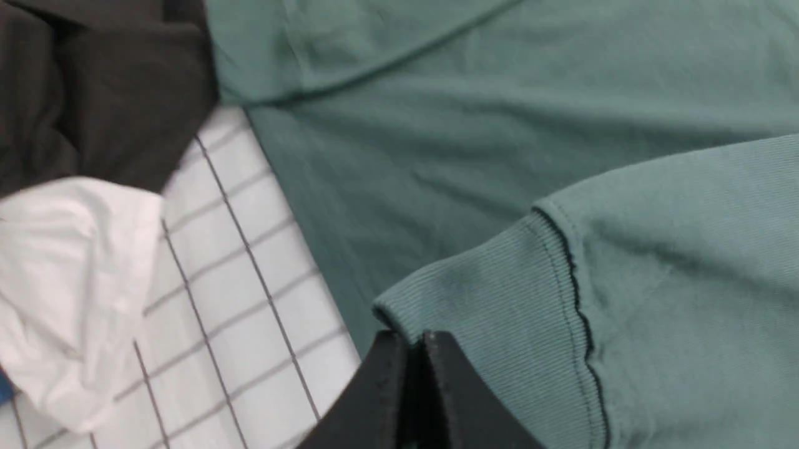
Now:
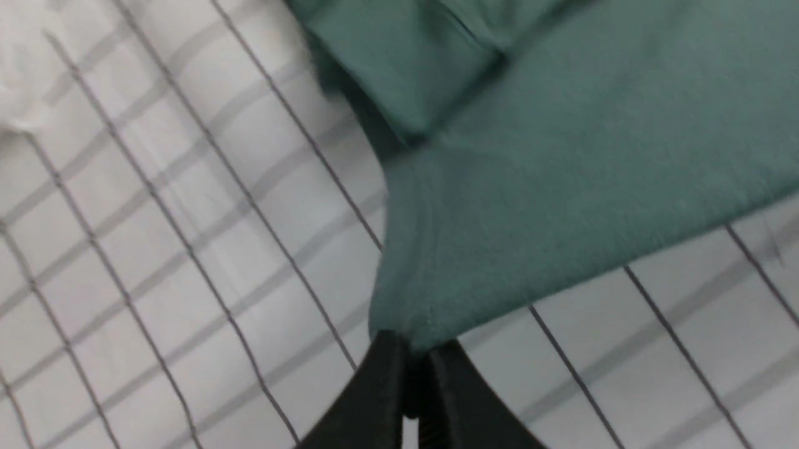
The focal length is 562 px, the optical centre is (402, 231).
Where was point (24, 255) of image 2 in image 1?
out of view
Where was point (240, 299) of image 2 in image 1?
out of view
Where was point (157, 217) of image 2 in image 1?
out of view
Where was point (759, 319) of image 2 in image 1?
out of view
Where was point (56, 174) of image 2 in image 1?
out of view
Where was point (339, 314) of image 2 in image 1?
out of view
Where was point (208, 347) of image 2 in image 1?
out of view
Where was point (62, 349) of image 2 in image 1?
out of view
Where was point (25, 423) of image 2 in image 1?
out of view
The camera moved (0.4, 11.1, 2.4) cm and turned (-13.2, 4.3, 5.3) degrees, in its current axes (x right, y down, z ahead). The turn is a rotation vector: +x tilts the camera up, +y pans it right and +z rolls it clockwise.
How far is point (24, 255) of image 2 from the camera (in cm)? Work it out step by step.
Match in image 1: out of view, so can't triangulate
Depth by eye ≈ 33.1 cm
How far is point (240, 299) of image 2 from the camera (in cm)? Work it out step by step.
Match in image 1: out of view, so can't triangulate
Depth by eye ≈ 30.3 cm
